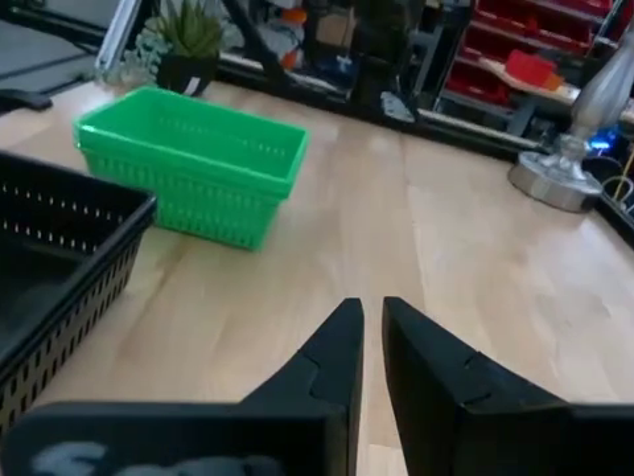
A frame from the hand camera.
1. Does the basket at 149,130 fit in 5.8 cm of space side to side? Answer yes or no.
No.
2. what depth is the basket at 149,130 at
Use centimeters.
37.1 cm.
